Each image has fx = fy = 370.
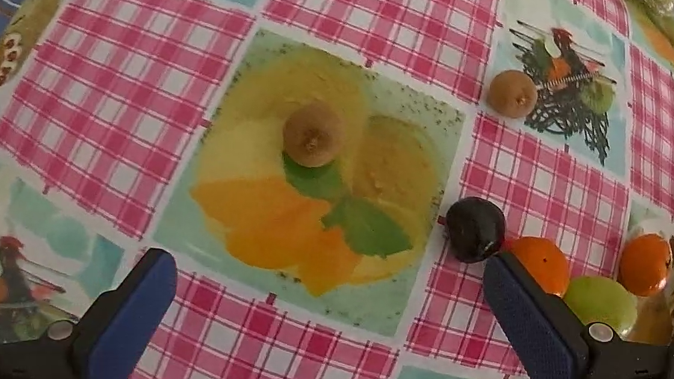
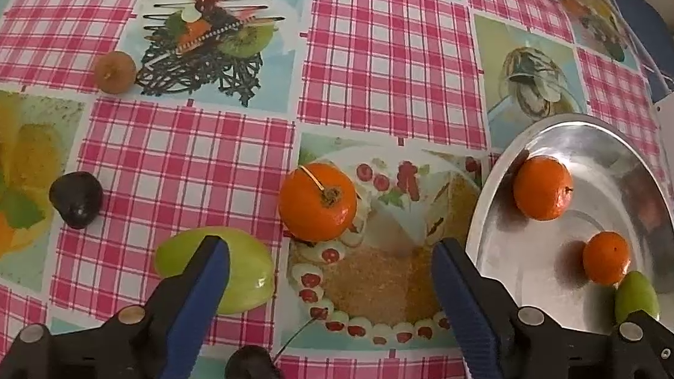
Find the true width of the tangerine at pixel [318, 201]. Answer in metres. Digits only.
0.036
